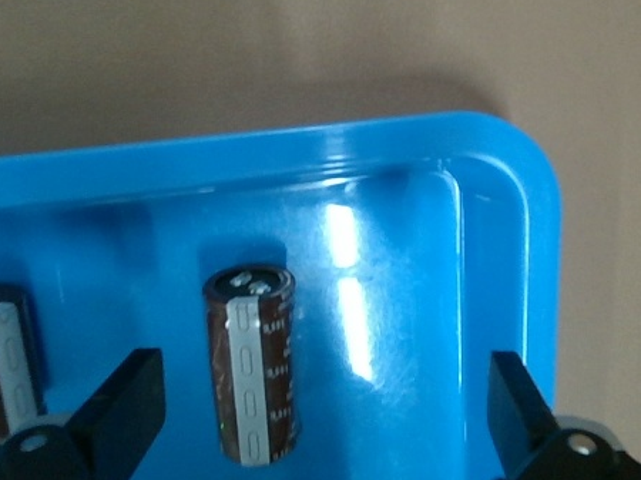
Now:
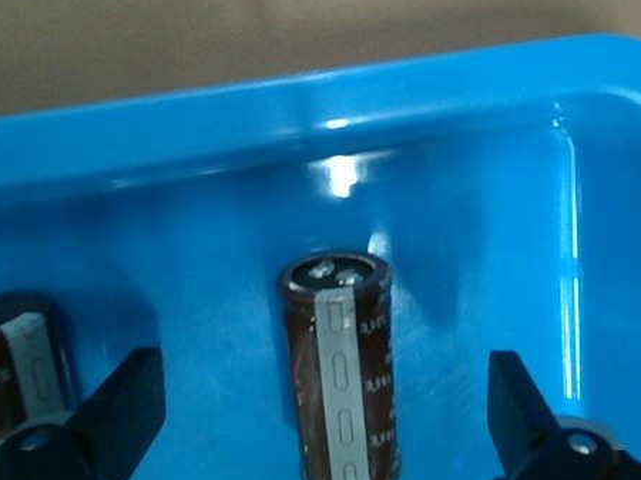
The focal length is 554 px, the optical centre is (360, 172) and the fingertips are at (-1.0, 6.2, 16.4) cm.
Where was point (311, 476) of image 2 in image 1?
[224, 440]
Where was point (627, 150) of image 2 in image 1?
[496, 200]
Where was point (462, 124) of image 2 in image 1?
[364, 170]
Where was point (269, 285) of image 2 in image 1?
[201, 288]
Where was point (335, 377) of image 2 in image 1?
[242, 365]
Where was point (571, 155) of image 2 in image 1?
[457, 196]
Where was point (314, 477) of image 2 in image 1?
[226, 441]
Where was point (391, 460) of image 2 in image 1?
[288, 431]
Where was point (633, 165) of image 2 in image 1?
[499, 212]
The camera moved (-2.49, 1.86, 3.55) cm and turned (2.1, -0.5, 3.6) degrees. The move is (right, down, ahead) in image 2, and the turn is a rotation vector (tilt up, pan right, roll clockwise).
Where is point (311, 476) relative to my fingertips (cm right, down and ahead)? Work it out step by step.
In image 1: (224, 440)
Lens distortion: small
Corrected for the turn = (224, 440) rotated by (-2.1, 0.5, -3.6) degrees = (245, 473)
Shift in x = 245 − 311 = -66 px
Pixels from centre = 245 − 360 = -115 px
Depth = (focal length × move right − pixels from centre × move ahead) / shift = (554 × (-2.49) − (-115) × 3.55) / (-66) = (-1379.46 − (-408.25)) / (-66) = -971.21 / (-66) = 14.7 cm
Right of the camera = (x − centre x) × depth / focal length = (311 − 360) × 14.7 / 554 = -1.3 cm
Down from the camera = (y − centre y) × depth / focal length = (476 − 172) × 14.7 / 554 = 8.1 cm
Offset = (right, down, depth) − fingertips = (-1.3, 8.1, 14.7) − (-1.0, 6.2, 16.4) = (-0.3, 1.9, -1.7) cm
Between the fingers? maybe
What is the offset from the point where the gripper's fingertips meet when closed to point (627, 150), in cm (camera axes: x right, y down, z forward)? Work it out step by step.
In image 1: (496, 200)
Lens distortion: small
Corrected for the turn = (496, 200) rotated by (-2.1, 0.5, -3.6) degrees = (504, 212)
Shift in x = 504 − 627 = -123 px
Pixels from centre = 504 − 360 = 144 px
Depth = (focal length × move right − pixels from centre × move ahead) / shift = (554 × (-2.49) − 144 × 3.55) / (-123) = (-1379.46 − 511.2) / (-123) = -1890.66 / (-123) = 15.4 cm
Right of the camera = (x − centre x) × depth / focal length = (627 − 360) × 15.4 / 554 = 7.4 cm
Down from the camera = (y − centre y) × depth / focal length = (150 − 172) × 15.4 / 554 = -0.6 cm
Offset = (right, down, depth) − fingertips = (7.4, -0.6, 15.4) − (-1.0, 6.2, 16.4) = (8.4, -6.8, -1.0) cm
Between the fingers? no
